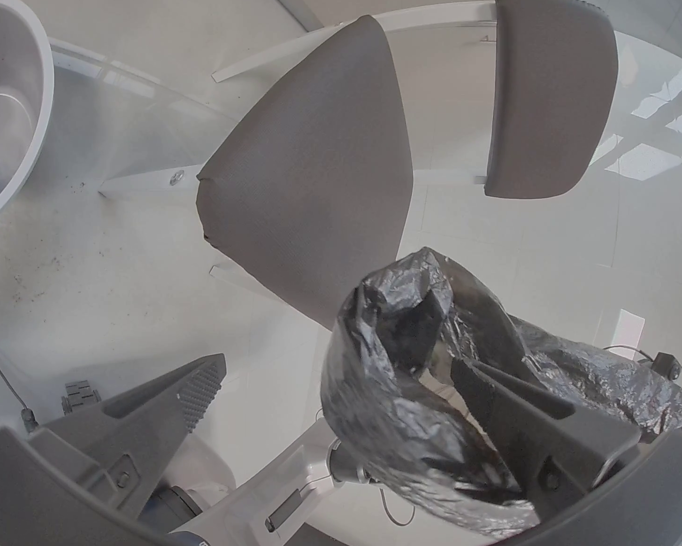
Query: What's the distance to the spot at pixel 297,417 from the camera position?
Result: The depth of the spot at pixel 297,417 is 1204 mm.
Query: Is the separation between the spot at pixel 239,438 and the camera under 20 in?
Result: no
